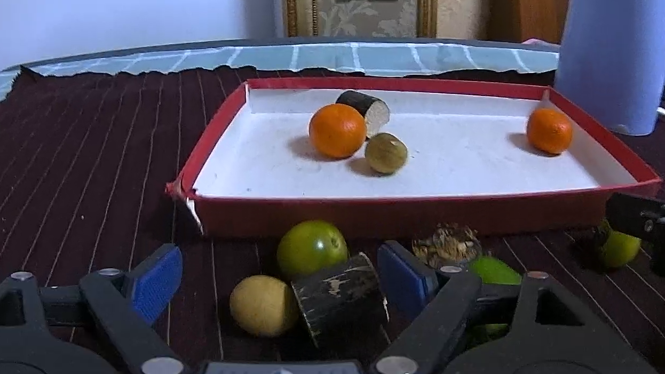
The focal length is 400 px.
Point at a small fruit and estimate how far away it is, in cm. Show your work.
Location: (336, 128)
Edge pixels: (317, 110), (357, 150)
Span in pixels = sqrt((357 - 317)^2 + (150 - 110)^2) = 57 px
Actual span ≈ 4.2 cm
Depth = focal length * actual span / span in pixels = 400 * 4.2 / 57 = 29.5 cm
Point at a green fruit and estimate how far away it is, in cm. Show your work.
Location: (312, 246)
Edge pixels: (277, 259), (341, 234)
Span in pixels = sqrt((341 - 277)^2 + (259 - 234)^2) = 69 px
Actual span ≈ 3.3 cm
Depth = focal length * actual span / span in pixels = 400 * 3.3 / 69 = 19.1 cm
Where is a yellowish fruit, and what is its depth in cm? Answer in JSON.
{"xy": [262, 303], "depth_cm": 16.2}
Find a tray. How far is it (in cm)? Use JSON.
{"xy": [253, 176], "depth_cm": 28.7}
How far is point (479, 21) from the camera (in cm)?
105.4
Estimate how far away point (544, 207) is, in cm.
19.5
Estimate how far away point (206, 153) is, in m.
0.268
